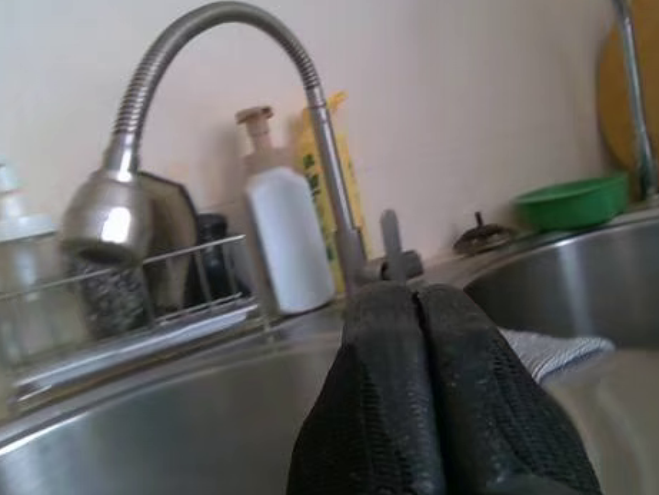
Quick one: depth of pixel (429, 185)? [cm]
65.1 cm.
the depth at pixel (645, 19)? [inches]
28.3 in.
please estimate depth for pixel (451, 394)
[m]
0.064 m.
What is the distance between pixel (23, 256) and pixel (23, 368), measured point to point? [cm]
7.9 cm.
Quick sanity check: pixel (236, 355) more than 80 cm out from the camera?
No.
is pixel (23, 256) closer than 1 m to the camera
Yes.
